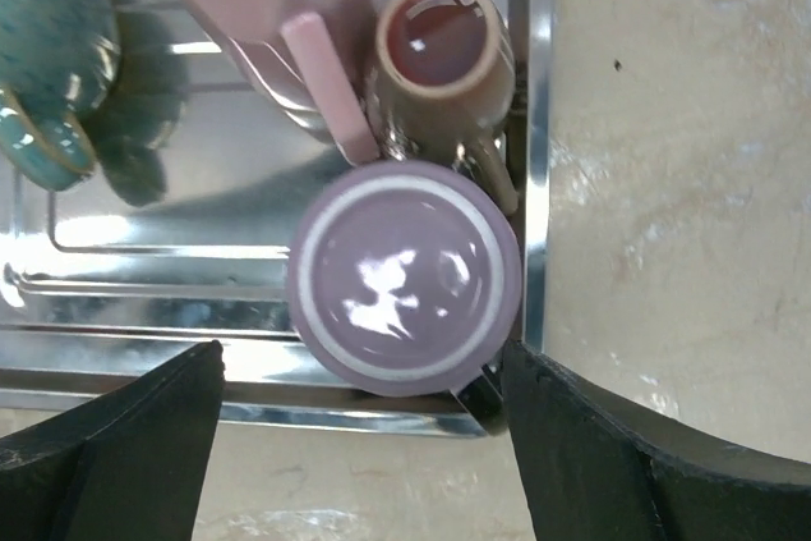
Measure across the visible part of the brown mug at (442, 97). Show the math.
Real span: about 5.6 cm
Edges: (365, 99), (512, 96)
Apparent span = sqrt((512 - 365)^2 + (99 - 96)^2) = 147 px
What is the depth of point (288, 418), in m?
0.281
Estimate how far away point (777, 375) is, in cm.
25.3
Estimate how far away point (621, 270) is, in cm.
26.2
